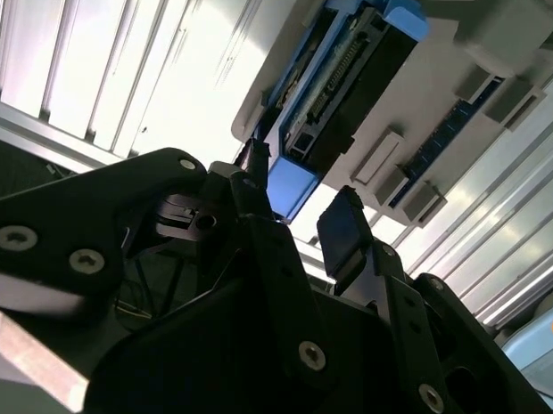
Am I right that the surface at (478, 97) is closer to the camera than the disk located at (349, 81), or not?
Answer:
Nope
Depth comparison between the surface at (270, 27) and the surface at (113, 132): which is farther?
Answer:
Farther: the surface at (113, 132)
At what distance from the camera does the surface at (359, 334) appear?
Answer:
Depth: 8.3 centimetres.
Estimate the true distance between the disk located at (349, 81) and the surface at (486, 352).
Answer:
That's roughly 10.6 centimetres.
